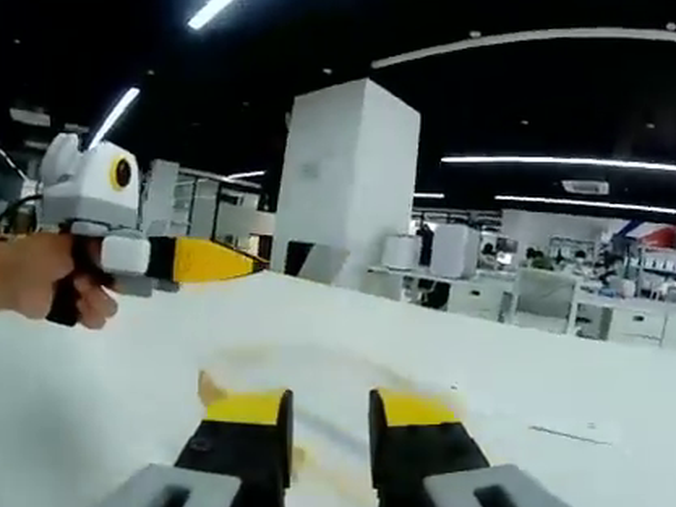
Find the distance between the surface at (414, 164) and the camera. Answer: Close to 3.72 m.
Does the surface at (504, 247) appear deeper in the image than the surface at (180, 0)? Yes or no? Answer: yes
distance from camera to the surface at (260, 20)? Answer: That's 2.46 m.
Assess if the surface at (399, 248) is at a larger distance from the camera than the surface at (67, 271). Yes or no? Answer: yes
distance camera the surface at (579, 266) Answer: The camera is 4.79 m from the surface at (579, 266).
